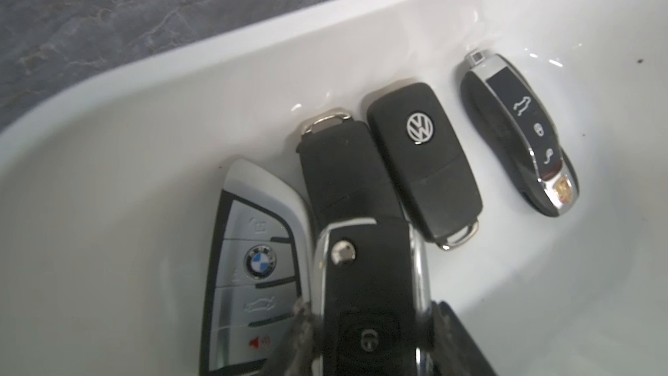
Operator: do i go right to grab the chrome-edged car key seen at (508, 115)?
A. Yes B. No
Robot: A.
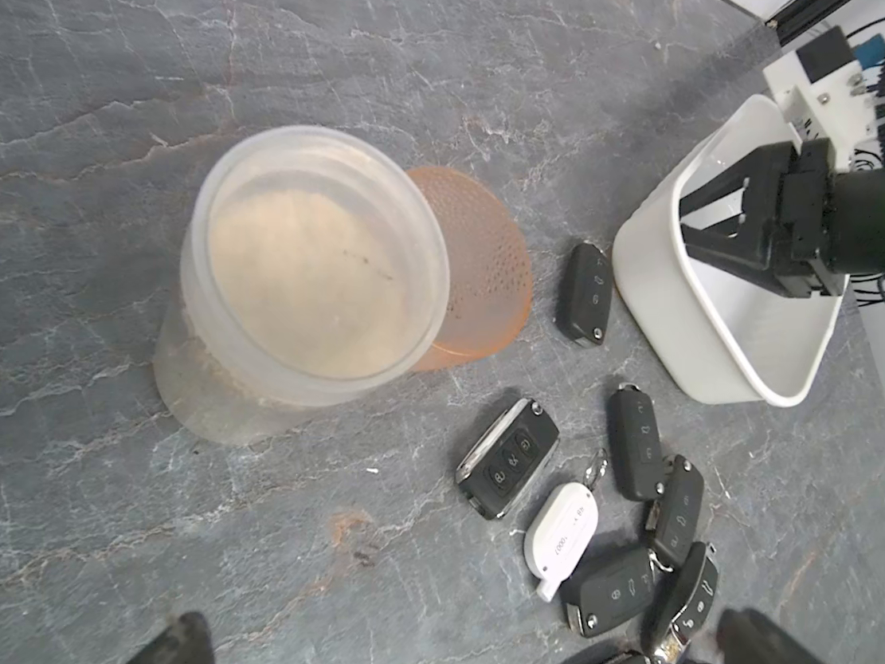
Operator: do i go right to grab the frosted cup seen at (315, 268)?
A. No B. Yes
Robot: A.
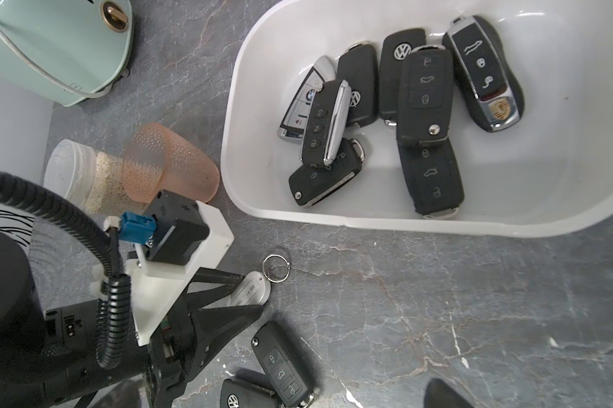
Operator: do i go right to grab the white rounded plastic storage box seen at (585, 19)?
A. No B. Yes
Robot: B.
